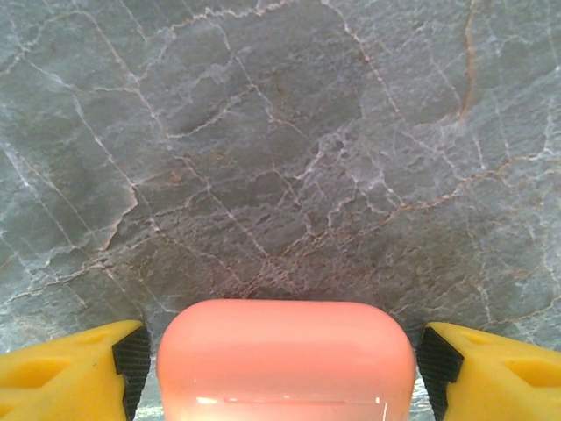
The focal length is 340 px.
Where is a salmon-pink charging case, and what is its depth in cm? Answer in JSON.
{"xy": [240, 360], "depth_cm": 7.1}
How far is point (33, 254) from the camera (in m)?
0.09
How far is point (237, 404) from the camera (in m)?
0.07
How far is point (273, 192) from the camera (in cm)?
8.0
